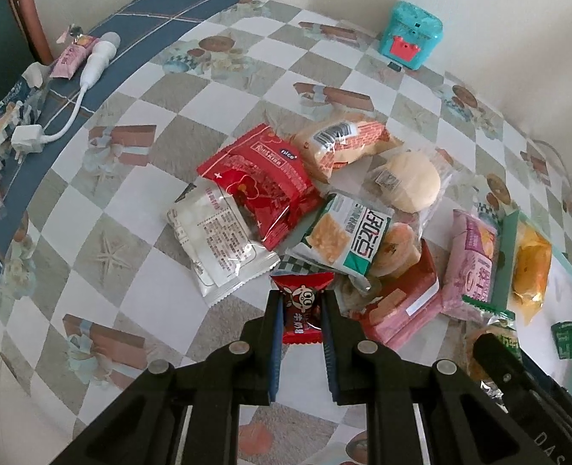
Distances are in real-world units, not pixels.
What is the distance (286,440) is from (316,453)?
0.029 m

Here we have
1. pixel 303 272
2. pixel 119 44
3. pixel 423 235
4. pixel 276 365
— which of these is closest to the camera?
pixel 276 365

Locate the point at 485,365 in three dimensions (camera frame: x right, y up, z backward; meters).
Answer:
(0.116, -0.079, -0.105)

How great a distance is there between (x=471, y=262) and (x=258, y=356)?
7.95 inches

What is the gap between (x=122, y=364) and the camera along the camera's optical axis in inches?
6.37

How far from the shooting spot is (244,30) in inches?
11.74

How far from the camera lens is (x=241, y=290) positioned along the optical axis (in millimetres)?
194

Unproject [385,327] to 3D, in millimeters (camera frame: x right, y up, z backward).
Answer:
(69, -66, -163)

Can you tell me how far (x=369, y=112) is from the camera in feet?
0.872

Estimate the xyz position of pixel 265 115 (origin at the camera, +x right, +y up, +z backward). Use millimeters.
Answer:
(-22, 119, -247)

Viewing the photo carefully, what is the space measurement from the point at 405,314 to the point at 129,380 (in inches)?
8.73

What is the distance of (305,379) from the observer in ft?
0.583

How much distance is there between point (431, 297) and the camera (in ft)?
0.591

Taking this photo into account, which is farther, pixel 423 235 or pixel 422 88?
pixel 422 88

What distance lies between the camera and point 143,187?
8.26 inches

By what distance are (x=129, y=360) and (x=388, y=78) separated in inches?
17.00

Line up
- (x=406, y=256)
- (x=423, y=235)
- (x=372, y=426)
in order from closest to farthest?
(x=372, y=426), (x=406, y=256), (x=423, y=235)

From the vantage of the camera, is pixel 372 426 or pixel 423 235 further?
pixel 423 235

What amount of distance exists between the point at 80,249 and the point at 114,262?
0.143 feet

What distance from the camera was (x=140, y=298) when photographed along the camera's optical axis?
181 millimetres

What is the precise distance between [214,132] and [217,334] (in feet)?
0.599

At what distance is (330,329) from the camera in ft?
0.293

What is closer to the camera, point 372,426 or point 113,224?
point 372,426
